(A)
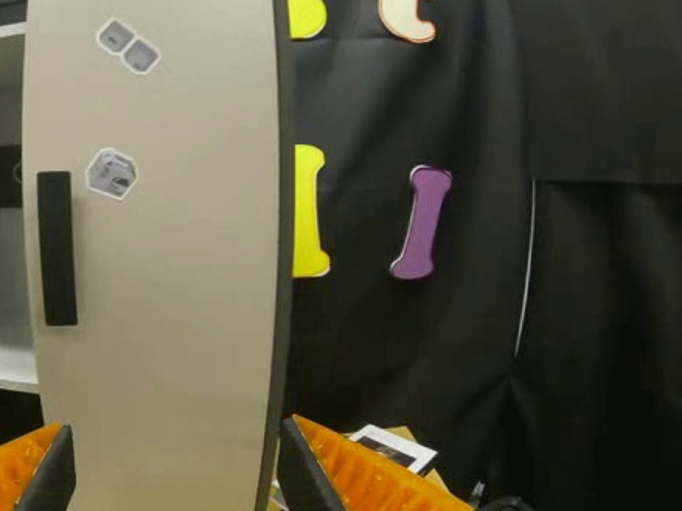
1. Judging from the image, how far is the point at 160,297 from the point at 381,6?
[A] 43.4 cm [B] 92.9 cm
B
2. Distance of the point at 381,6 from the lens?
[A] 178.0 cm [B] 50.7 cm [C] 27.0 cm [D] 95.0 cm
D
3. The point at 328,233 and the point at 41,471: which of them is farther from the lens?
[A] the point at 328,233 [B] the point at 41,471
A
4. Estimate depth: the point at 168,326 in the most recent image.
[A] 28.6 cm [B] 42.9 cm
B
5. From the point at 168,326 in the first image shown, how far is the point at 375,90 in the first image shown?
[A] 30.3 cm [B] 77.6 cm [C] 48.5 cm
B
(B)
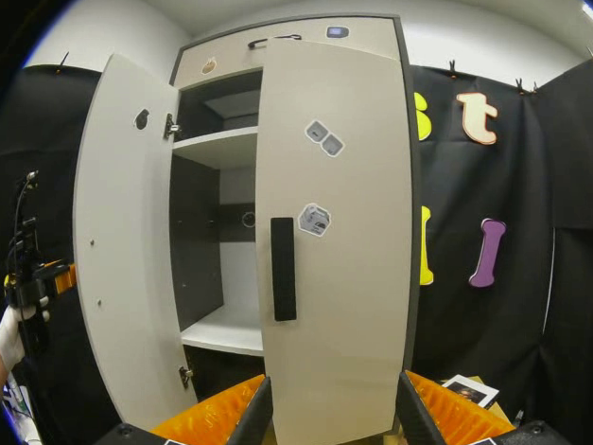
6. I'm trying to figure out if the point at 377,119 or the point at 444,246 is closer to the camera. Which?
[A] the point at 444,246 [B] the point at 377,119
B
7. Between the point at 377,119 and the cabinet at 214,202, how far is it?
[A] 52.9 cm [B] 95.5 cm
A
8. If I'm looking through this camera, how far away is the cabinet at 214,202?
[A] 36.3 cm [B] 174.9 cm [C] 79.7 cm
C
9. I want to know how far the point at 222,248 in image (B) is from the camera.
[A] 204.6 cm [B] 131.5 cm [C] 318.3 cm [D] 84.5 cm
D
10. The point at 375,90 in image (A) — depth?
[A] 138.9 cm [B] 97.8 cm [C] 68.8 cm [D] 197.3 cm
B
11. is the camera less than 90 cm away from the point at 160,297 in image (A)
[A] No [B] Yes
B
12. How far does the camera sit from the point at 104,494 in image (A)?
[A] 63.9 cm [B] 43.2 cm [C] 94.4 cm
B
